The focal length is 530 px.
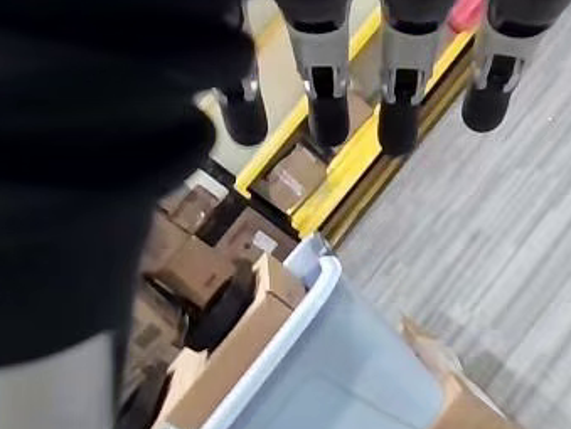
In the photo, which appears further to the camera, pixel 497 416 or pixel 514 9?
pixel 497 416

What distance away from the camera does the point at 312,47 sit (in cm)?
14.6

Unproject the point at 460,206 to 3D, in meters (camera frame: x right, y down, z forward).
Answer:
(0.511, -0.025, 1.503)

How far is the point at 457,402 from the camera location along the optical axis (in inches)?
33.91

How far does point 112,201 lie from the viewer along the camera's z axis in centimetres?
7.2

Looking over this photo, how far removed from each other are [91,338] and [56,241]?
0.020 metres

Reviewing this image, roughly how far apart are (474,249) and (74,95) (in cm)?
134.4

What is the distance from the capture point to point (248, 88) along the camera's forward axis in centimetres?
20.3

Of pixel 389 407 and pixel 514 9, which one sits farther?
pixel 389 407

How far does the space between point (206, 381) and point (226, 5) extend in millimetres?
817

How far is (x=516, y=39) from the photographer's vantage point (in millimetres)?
123

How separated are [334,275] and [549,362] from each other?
0.438 metres

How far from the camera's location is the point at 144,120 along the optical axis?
7.0 centimetres

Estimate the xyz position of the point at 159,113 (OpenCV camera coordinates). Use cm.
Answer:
(-1.6, -1.3, 7.0)

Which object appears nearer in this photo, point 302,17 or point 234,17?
point 234,17

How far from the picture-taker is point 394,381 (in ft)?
2.782

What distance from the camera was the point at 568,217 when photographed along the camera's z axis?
1068 millimetres

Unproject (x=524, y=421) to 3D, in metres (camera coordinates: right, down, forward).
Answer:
(0.401, 0.348, 0.869)

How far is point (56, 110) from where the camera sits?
6.5 cm

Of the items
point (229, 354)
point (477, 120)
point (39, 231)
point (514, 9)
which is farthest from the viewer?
point (229, 354)

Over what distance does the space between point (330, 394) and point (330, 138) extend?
670mm

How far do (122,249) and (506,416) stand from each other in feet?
3.226

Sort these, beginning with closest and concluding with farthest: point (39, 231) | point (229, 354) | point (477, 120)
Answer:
point (39, 231) → point (477, 120) → point (229, 354)
